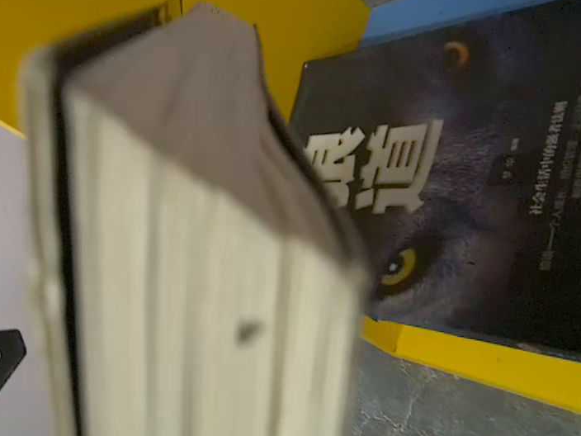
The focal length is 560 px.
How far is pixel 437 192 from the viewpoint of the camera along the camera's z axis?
0.907ft

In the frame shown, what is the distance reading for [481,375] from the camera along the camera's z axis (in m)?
0.39

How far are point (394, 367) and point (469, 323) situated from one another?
0.23 m

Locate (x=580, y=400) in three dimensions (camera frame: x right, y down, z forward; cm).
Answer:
(15.5, 9.4, 34.6)

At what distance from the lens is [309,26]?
38.2 cm

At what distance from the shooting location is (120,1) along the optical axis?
297 mm

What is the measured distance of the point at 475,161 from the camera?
0.879ft

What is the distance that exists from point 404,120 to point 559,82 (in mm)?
75

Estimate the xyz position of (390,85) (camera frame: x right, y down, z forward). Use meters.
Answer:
(0.052, -0.069, 0.323)

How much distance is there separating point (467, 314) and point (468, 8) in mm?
182

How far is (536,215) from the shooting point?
0.776ft

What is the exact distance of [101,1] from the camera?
0.29 m

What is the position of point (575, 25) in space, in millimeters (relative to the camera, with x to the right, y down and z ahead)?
(115, -76, 258)

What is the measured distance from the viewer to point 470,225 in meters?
0.26

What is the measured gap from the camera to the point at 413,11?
38.0cm

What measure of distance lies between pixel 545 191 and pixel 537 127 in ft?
0.09

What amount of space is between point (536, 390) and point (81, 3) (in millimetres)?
336
